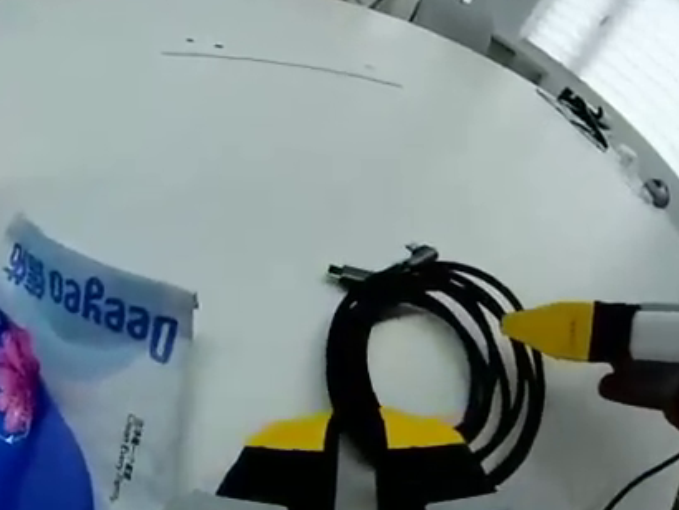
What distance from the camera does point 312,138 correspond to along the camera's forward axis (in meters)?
0.25

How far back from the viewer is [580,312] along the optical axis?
12.3 centimetres

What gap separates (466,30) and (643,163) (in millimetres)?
1376

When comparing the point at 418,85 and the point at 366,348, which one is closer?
the point at 366,348

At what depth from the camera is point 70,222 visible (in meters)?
0.14

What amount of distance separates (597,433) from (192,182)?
305mm

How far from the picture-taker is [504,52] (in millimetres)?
1715

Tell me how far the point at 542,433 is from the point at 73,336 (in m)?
0.23

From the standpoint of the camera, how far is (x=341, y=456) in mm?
124

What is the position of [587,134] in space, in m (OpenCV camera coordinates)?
(0.938, -0.464, 1.035)

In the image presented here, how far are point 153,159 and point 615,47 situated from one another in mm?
2738

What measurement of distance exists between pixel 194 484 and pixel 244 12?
0.57 metres

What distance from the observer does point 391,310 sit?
0.579ft

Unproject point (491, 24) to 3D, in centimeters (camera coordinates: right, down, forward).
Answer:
(77.8, -122.0, 142.1)

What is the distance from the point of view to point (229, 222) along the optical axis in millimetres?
175

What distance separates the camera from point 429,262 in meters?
0.18

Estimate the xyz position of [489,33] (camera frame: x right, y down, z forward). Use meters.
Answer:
(0.756, -1.144, 1.422)

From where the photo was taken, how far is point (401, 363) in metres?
0.16

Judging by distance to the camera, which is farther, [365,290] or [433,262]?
[433,262]

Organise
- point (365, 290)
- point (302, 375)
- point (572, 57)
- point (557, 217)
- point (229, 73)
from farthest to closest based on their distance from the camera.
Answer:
point (572, 57) → point (557, 217) → point (229, 73) → point (365, 290) → point (302, 375)

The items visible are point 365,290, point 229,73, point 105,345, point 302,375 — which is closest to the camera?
point 105,345

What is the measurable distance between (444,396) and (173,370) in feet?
0.40

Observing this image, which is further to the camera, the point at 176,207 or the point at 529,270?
the point at 529,270
